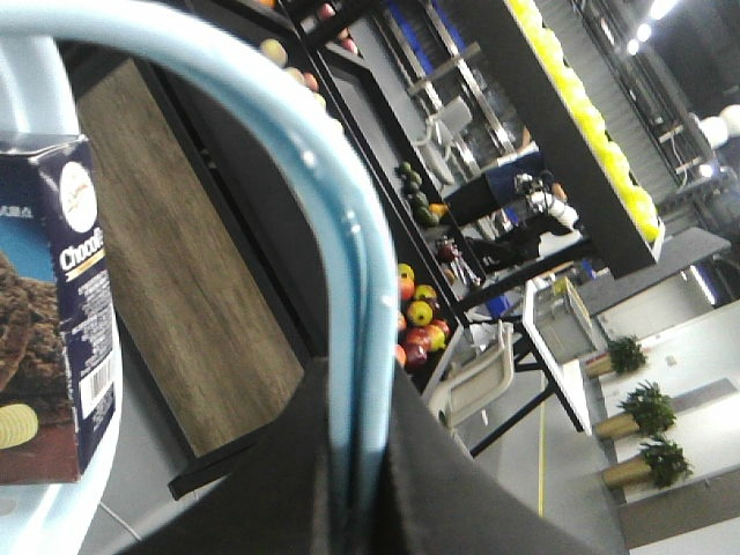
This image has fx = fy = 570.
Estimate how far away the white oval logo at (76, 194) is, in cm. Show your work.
Real span: about 2.4 cm
Edge pixels: (71, 161), (83, 231)
Span in the image = sqrt((83 - 71)^2 + (231 - 161)^2) = 71 px
Distance = focal length * real span / span in the image = 570 * 2.4 / 71 = 19.3 cm
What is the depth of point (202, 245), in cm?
144.6
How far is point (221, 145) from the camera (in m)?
1.361
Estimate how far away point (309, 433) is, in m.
0.082
